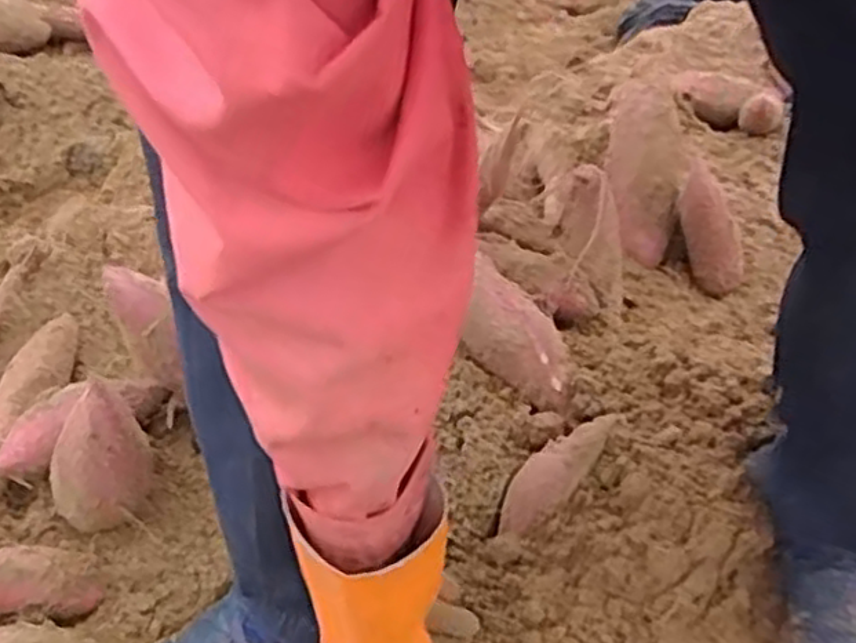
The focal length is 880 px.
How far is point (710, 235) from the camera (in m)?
0.972
